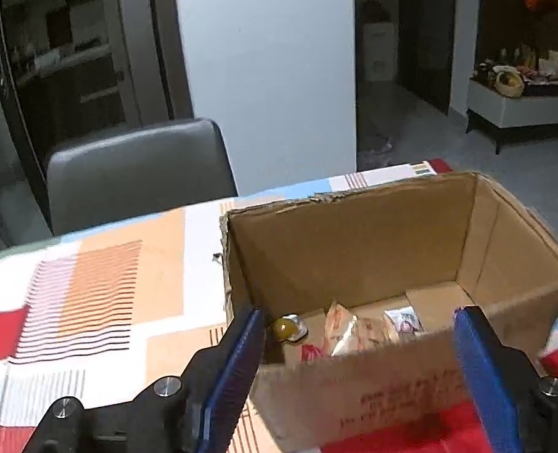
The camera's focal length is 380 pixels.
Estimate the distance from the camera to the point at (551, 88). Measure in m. about 1.81 metres
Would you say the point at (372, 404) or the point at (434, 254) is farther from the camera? the point at (434, 254)
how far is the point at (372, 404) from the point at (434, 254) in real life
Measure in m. about 0.18 metres
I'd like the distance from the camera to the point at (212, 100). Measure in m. about 1.26 metres
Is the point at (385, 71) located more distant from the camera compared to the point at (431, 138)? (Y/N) Y
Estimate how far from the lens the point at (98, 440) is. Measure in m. about 0.07 metres
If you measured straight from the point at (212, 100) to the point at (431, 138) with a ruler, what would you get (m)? about 1.59 metres
